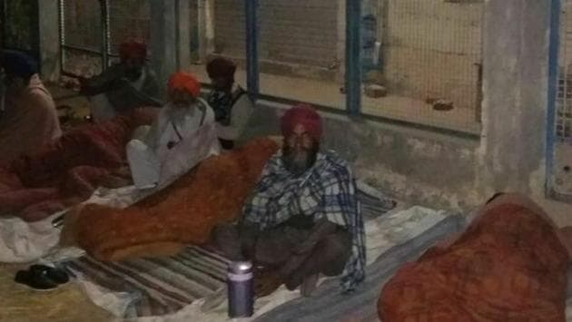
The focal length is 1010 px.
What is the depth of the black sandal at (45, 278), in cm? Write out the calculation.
Edge pixels: (16, 272), (68, 282)
True size ≈ 29.0 cm
Apparent size = √((68 - 16)² + (282 - 272)²) = 53 px
Distance from the camera = focal length · true size / apparent size = 1010 · 29.0 / 53 = 552.6 cm
